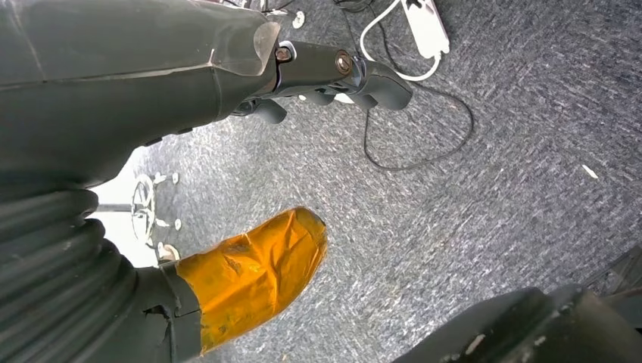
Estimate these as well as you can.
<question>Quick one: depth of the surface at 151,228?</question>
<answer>1423 mm</answer>
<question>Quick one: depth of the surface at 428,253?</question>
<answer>597 mm</answer>
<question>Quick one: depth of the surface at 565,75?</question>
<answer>486 mm</answer>
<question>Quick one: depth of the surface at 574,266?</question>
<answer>453 mm</answer>
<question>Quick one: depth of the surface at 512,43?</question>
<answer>540 mm</answer>
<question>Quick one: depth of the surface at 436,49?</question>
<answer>622 mm</answer>
